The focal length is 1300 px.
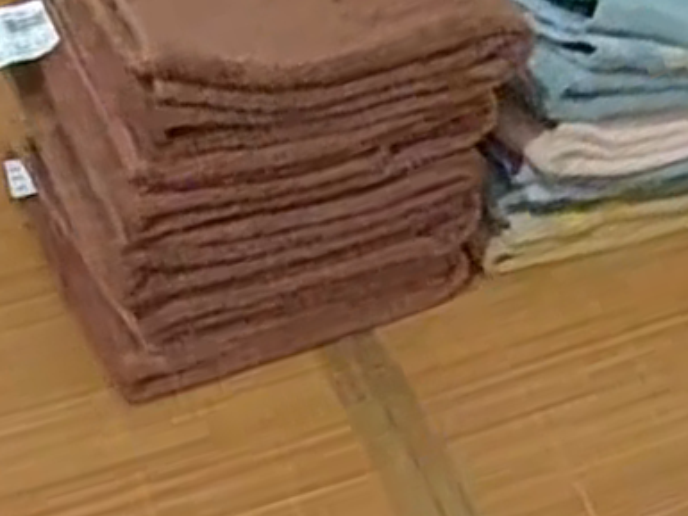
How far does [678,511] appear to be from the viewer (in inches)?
17.91

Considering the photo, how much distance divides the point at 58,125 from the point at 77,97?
1.8 cm

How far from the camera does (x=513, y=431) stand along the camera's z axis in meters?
0.475

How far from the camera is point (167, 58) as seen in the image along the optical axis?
0.409 metres

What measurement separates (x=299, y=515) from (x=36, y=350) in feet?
0.383

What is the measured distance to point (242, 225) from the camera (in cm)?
45.4

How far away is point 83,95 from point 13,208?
9.3 cm

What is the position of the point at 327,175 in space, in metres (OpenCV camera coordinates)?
(-0.006, -0.029, 0.458)

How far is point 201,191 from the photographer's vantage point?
436 mm

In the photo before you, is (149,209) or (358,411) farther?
(358,411)

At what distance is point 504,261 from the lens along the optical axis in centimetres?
53.3

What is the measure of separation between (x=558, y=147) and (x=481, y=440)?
11.5 cm

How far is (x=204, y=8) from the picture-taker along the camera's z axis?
1.440 feet

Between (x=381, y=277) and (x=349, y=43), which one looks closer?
(x=349, y=43)

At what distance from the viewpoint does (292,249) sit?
47.1 cm

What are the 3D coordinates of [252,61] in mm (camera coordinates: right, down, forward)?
(-30, -64, 419)

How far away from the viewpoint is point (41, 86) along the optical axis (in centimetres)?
49.2

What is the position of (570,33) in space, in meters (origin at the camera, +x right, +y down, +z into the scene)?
(0.085, -0.085, 0.493)

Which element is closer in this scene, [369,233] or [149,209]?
[149,209]

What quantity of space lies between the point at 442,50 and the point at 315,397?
0.444 feet
